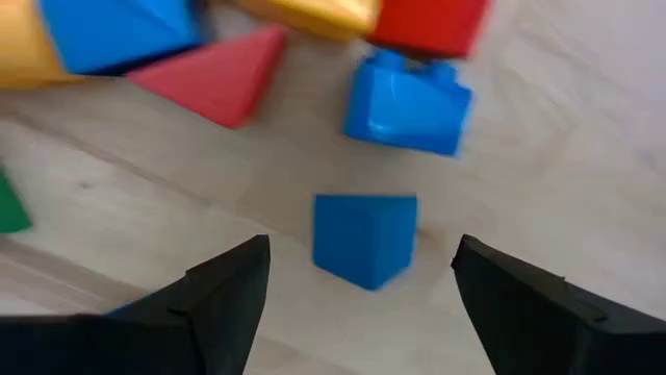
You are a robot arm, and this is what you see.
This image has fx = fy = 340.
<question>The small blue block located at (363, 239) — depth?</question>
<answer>about 127 mm</answer>
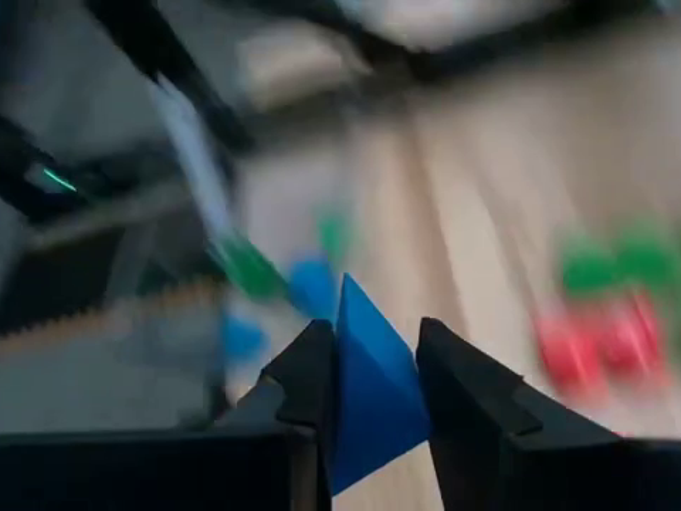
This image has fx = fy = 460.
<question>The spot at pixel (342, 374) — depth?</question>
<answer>about 90 mm</answer>
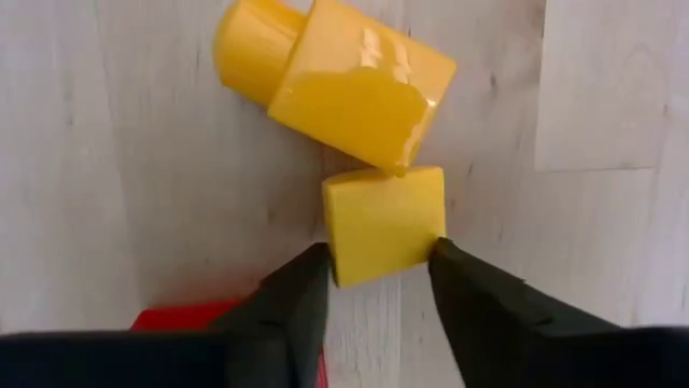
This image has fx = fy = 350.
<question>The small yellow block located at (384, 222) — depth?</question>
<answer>about 99 mm</answer>
